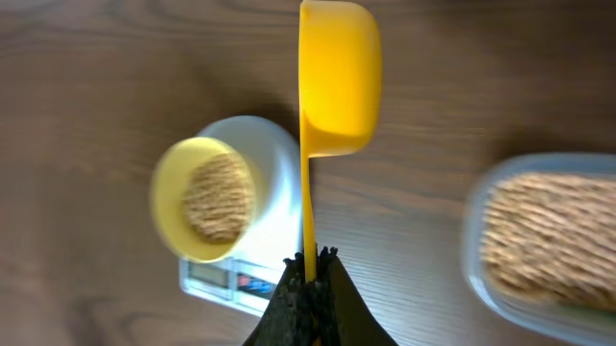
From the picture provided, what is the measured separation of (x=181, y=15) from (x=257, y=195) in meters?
0.289

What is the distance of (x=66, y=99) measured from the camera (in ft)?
1.662

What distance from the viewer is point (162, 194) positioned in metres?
0.323

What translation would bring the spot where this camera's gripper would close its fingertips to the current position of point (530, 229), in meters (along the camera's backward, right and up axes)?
(-0.127, 0.162, -0.007)

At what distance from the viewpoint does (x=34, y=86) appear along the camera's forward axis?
0.540 m

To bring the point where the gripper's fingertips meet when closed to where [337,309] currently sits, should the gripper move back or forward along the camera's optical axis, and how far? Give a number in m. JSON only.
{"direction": "back", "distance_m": 0.031}

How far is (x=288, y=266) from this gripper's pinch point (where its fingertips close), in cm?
0.9

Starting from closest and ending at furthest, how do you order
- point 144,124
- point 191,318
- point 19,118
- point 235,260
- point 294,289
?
point 294,289 → point 235,260 → point 191,318 → point 144,124 → point 19,118

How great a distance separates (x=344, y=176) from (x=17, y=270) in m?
0.627

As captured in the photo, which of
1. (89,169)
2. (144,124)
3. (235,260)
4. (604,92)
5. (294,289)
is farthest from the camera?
(89,169)

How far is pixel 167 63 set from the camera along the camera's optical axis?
42.4 centimetres

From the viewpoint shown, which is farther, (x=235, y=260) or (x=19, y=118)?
(x=19, y=118)

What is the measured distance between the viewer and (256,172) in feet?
1.029

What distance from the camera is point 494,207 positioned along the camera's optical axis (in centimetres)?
22.3

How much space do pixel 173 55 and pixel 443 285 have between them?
42.6 cm

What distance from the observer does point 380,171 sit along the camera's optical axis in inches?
12.39

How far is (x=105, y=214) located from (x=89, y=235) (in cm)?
5.2

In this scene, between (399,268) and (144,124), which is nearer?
(399,268)

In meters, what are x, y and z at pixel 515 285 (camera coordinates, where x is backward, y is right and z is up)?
(-0.229, 0.155, -0.085)

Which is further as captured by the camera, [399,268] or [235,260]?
[235,260]

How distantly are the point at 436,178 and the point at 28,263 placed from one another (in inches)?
26.73

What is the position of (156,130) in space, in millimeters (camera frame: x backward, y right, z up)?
(-430, -206, 57)

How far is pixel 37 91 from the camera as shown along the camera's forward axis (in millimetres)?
538

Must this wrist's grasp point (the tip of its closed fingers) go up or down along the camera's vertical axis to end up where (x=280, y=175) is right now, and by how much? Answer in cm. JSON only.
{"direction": "up", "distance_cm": 3.1}

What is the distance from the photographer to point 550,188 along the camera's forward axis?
21.6 centimetres

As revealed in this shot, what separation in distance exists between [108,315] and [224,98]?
0.376m

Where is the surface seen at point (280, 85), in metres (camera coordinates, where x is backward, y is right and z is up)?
(-0.358, -0.028, 0.099)
